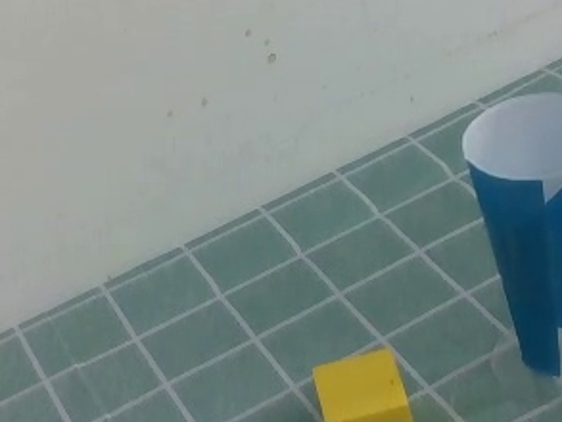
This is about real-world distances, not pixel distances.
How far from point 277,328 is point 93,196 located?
0.401 feet

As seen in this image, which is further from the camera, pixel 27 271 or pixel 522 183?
pixel 27 271

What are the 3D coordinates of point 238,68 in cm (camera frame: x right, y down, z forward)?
(-2.2, -7.6, 62.3)

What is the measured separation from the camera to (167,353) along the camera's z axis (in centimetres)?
58.9

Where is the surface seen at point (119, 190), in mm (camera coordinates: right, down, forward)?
(-86, -11, 625)

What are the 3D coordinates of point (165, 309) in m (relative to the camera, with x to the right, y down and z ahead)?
(-0.061, 0.052, 0.617)

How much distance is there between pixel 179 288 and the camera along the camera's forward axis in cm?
62.7

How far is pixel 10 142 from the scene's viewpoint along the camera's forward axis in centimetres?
58.1

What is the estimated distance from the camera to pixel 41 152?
591 millimetres

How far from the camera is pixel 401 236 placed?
624mm

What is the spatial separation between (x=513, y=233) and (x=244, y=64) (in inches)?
8.67

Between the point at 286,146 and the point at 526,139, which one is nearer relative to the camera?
the point at 526,139

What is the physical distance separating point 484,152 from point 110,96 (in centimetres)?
21.5

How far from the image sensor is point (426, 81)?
691 mm

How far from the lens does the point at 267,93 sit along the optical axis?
2.101ft

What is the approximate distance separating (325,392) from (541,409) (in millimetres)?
98

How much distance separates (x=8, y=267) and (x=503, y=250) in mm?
275

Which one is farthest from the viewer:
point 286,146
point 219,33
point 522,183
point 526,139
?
point 286,146

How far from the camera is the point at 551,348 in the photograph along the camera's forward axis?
0.51 metres

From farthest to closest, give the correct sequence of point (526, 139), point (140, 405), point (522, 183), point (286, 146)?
point (286, 146) > point (140, 405) > point (526, 139) > point (522, 183)

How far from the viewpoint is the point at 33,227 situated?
0.61m

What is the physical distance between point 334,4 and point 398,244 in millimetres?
134
